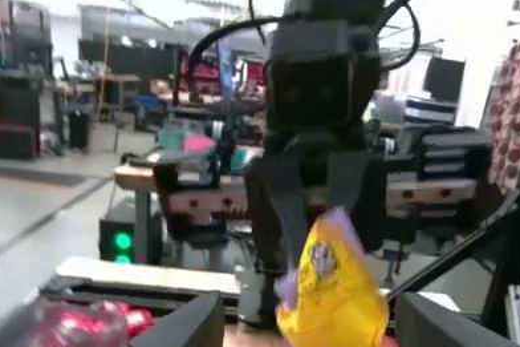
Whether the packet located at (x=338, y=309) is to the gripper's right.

Yes.

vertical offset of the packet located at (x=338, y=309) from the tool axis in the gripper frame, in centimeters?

2.2 centimeters down.

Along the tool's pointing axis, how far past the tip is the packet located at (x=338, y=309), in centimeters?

4.2 centimeters.

